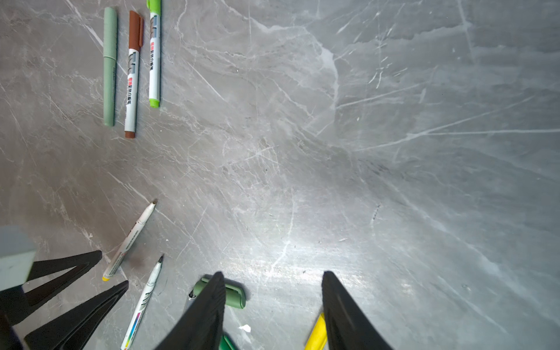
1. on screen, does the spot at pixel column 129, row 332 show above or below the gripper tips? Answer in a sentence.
The spot at pixel column 129, row 332 appears below the gripper tips in the camera image.
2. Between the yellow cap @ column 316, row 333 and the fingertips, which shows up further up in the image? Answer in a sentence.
The fingertips are further up in the image.
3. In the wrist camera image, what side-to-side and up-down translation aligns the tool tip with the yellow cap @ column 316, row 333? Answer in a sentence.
The move is 1 in to the right and 4 in down.
